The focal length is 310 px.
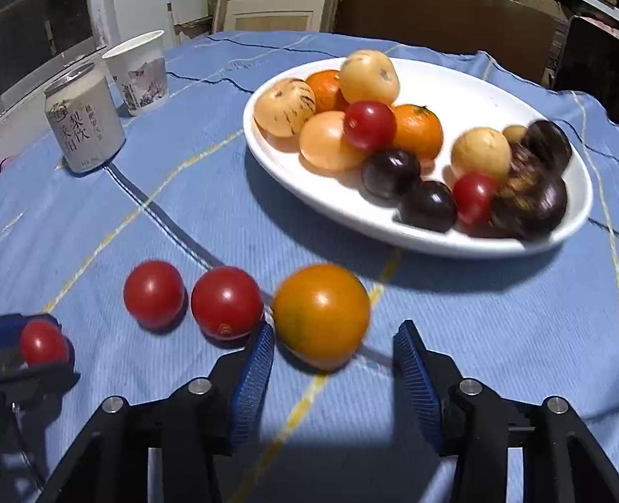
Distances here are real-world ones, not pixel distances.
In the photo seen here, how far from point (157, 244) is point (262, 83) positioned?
23.7 centimetres

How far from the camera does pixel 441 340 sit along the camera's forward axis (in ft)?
0.410

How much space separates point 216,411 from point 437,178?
0.180 metres

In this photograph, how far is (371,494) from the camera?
0.087 meters

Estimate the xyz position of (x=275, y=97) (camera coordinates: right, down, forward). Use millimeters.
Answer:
(-23, -96, 175)

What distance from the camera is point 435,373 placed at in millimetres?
81

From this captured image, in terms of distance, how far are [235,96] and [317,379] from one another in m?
0.282

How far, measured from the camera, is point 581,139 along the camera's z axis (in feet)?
0.794

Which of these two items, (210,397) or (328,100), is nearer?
(210,397)

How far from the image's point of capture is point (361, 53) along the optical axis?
0.537 ft

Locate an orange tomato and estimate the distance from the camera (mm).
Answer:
(321, 313), 102 mm

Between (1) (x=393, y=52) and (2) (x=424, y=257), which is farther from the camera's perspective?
(1) (x=393, y=52)

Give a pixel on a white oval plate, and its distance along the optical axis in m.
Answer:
[440,79], 0.257 m

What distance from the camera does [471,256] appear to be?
0.392 feet

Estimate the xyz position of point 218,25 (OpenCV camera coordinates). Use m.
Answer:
(-0.472, -1.097, 1.163)

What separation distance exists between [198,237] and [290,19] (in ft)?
4.213

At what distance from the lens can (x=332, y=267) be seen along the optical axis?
115 millimetres

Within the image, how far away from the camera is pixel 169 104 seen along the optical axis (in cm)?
29.1

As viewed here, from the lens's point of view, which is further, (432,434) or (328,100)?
(328,100)
